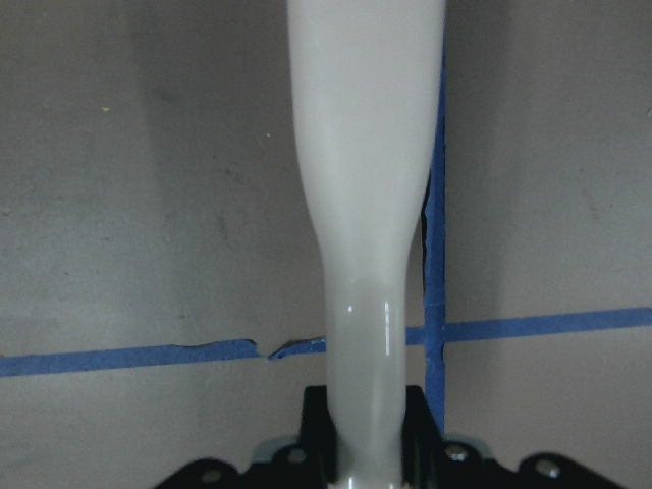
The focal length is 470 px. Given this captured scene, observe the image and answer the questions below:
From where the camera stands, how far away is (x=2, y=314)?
0.21 meters

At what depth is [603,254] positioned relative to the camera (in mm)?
215

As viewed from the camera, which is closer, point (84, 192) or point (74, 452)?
point (84, 192)

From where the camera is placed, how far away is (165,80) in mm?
186

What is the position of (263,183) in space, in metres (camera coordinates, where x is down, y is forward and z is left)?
(-0.024, 0.199, 0.029)

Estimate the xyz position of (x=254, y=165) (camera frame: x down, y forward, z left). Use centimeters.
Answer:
(-3.2, 19.7, 3.3)

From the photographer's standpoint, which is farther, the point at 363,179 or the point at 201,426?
the point at 201,426

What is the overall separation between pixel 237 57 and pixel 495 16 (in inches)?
4.04

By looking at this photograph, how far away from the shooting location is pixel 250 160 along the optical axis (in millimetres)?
196

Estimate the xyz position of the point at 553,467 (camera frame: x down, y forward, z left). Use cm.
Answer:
(5.0, 10.3, -4.9)

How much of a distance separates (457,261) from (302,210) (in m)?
0.07

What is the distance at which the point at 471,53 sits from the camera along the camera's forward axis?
7.41 inches

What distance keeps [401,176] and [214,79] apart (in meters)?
0.10

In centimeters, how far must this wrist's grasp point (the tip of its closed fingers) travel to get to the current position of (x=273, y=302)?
7.4

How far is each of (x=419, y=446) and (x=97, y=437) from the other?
0.18 metres

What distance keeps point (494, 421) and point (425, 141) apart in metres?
0.17

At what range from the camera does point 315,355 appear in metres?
0.22

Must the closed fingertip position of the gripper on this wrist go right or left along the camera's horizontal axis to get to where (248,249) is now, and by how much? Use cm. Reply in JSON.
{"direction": "left", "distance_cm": 4.8}

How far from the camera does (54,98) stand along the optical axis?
186 millimetres

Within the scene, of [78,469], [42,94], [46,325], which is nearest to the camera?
[42,94]

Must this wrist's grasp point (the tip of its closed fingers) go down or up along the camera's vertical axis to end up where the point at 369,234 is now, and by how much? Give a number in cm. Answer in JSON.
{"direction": "up", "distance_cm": 6.2}

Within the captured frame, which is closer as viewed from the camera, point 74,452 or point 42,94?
point 42,94

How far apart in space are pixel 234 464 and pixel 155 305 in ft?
0.30

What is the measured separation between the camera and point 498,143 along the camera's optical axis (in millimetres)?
199

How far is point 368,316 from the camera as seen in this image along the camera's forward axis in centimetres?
13.1

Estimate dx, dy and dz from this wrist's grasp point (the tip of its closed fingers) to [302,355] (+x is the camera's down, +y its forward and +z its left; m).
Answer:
(-0.006, 0.063, 0.025)

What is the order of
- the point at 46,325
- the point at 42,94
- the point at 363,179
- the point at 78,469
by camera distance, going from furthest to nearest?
the point at 78,469 → the point at 46,325 → the point at 42,94 → the point at 363,179
